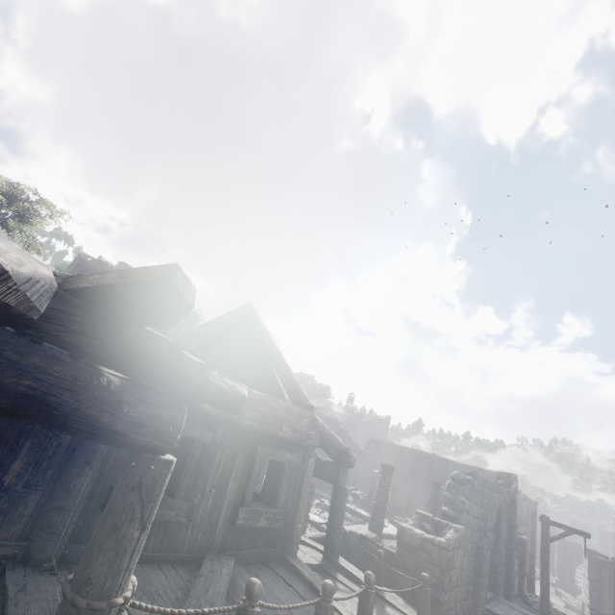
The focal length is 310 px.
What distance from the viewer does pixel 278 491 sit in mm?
6656

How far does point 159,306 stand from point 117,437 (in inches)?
51.9

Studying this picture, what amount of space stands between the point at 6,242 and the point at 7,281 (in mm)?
2001

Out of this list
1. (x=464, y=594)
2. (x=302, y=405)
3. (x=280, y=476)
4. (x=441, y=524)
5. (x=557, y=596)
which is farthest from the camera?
(x=557, y=596)

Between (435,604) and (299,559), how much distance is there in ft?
13.0

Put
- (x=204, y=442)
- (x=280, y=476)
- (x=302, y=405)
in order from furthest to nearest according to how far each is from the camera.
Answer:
(x=302, y=405) → (x=280, y=476) → (x=204, y=442)

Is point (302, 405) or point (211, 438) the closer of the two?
point (211, 438)

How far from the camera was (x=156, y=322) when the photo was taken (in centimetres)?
243

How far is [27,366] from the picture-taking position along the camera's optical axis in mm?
2184

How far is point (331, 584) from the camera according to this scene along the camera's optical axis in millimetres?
4461

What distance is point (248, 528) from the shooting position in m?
6.08

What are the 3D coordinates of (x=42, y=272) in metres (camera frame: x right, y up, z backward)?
(-1.84, 0.24, -2.14)

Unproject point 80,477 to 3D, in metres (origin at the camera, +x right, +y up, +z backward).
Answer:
(-3.00, -2.24, -4.05)

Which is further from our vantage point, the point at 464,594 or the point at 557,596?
the point at 557,596

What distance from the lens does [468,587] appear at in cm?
1070

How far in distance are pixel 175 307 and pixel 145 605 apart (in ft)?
9.30

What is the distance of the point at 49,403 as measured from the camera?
7.41 ft

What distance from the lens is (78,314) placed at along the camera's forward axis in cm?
231

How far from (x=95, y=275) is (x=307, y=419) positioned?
6.30m

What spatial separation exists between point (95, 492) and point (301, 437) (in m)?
4.07

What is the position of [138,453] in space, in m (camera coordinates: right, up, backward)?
(-1.55, -1.34, -2.83)

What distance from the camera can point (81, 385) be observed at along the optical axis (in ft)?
7.95

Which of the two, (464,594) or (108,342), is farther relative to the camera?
(464,594)
